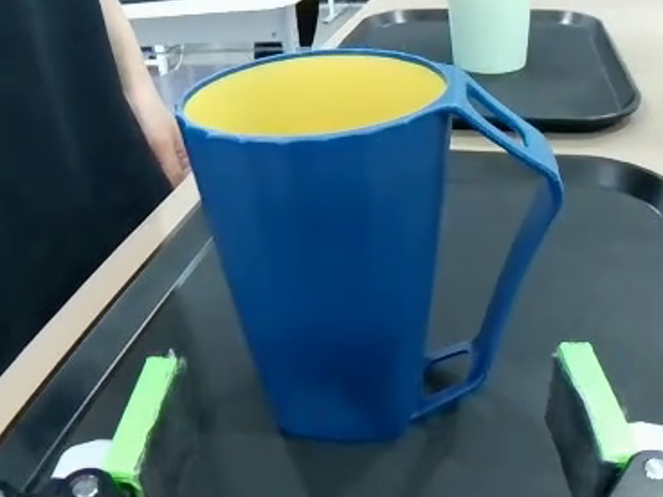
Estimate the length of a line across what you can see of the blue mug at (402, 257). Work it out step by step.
Real size ≈ 12.5 cm
Edge pixels: (338, 50), (449, 406)
Size in pixels = sqrt((449 - 338)^2 + (406 - 50)^2) = 373 px
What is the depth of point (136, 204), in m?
0.445
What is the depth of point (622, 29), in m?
0.677
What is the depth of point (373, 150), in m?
0.153
